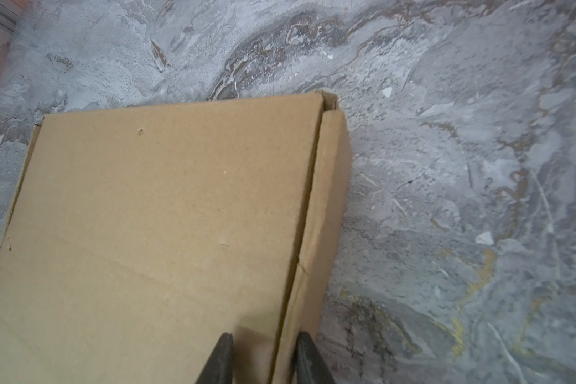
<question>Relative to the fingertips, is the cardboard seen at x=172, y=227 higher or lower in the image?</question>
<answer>In the image, the cardboard seen at x=172, y=227 appears higher than the fingertips.</answer>
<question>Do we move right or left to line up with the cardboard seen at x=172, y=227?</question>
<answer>To bring the tool in line with the cardboard seen at x=172, y=227, nudge it left.</answer>
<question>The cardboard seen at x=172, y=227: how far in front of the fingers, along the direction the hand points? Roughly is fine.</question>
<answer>Looking down the gripper's axis, the fingertips are behind the cardboard seen at x=172, y=227 by 4 cm.</answer>
